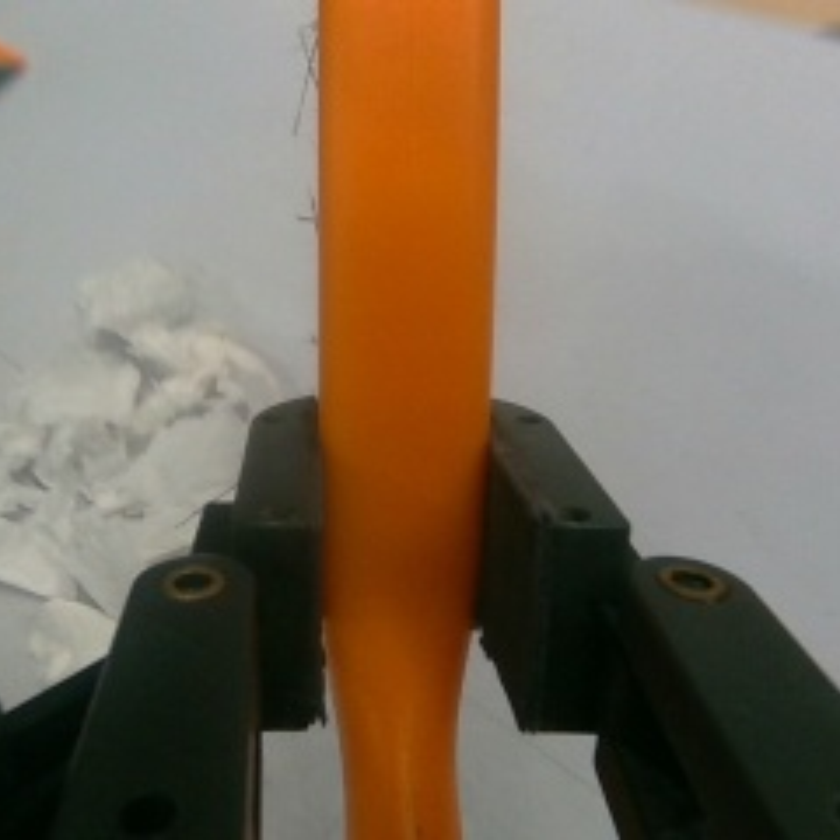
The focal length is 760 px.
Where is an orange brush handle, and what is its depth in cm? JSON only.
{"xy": [407, 71], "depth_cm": 8.5}
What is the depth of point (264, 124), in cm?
33.3
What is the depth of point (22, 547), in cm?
24.6
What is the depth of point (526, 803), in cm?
18.6
